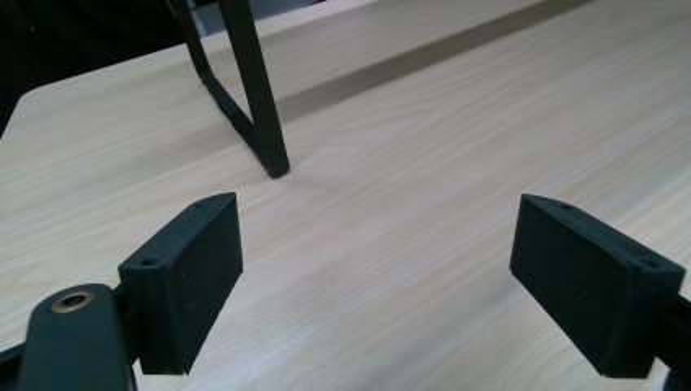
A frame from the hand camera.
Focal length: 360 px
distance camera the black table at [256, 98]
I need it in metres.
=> About 0.19 m from the camera.
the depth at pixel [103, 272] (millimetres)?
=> Roughly 189 mm.
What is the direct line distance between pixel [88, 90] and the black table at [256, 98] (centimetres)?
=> approx 31 cm
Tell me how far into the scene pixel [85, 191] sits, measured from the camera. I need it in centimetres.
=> Estimated at 25 cm.
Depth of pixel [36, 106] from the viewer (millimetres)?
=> 373 mm.
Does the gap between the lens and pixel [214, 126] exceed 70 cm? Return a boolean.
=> False
